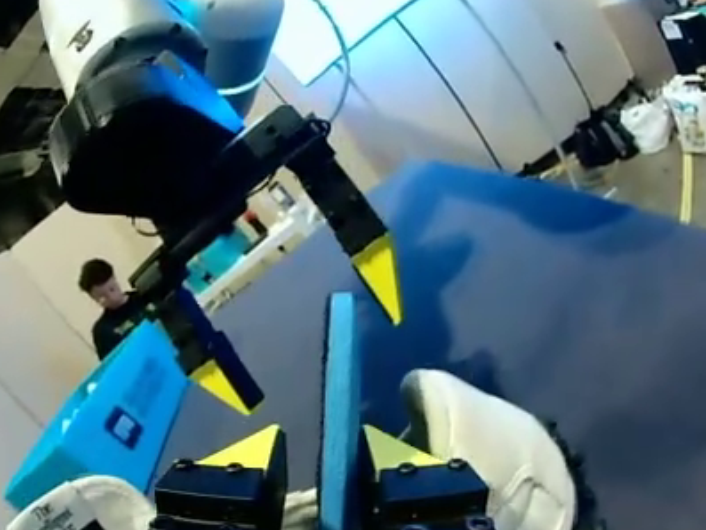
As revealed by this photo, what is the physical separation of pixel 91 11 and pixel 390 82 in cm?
199.7

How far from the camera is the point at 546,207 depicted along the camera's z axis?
365mm

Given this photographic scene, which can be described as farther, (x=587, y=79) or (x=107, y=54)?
(x=587, y=79)

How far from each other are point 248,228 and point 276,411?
170.3 centimetres

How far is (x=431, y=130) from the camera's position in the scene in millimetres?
2028

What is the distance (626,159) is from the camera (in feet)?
5.328

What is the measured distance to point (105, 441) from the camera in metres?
0.384

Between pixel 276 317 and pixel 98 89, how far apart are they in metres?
0.543

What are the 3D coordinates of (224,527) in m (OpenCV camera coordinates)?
(-0.027, 0.058, 0.065)

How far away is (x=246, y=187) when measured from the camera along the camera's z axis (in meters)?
0.177

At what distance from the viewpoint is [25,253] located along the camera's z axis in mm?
1888

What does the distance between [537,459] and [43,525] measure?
17.0cm

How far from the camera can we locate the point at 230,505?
6.8 cm

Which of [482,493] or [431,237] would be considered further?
[431,237]

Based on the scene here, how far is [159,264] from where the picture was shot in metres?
0.185

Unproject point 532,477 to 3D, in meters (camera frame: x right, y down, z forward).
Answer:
(0.054, 0.061, 0.088)

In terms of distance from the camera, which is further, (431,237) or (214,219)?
(431,237)

